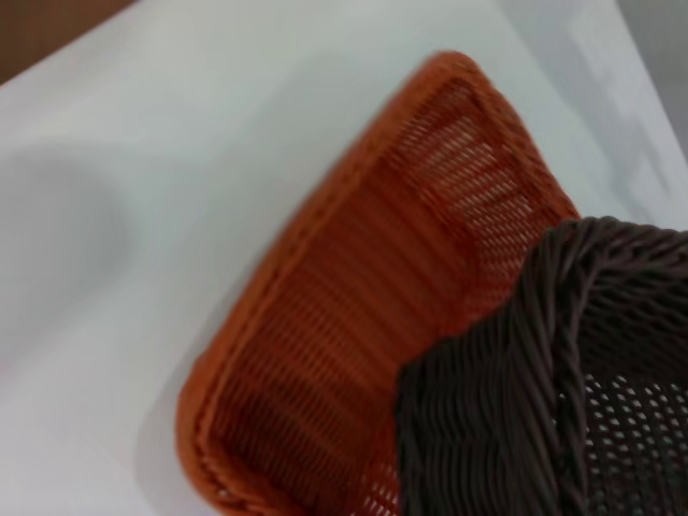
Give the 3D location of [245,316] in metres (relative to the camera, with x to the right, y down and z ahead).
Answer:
(-0.049, 0.026, 0.301)

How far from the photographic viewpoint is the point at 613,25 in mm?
647

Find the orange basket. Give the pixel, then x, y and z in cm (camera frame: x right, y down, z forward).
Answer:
(364, 311), at (0.9, 3.5, 43.4)

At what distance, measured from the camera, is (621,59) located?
0.65 meters

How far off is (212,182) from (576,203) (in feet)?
1.17

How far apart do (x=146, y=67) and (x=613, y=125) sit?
45.7cm

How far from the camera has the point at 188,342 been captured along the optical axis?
1.225 feet

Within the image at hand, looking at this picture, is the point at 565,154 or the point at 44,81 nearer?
the point at 44,81

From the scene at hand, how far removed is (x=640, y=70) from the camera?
0.67 m

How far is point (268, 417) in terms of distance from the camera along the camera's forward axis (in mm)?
383

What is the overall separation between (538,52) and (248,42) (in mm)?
286

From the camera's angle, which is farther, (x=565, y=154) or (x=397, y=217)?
(x=565, y=154)

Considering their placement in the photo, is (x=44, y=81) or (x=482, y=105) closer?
(x=44, y=81)

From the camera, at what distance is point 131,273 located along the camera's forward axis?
356 millimetres

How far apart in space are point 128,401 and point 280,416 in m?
0.09

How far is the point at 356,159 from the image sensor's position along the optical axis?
35.6cm

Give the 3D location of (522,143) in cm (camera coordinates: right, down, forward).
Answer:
(11.2, -7.6, 42.7)

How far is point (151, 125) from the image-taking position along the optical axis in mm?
367
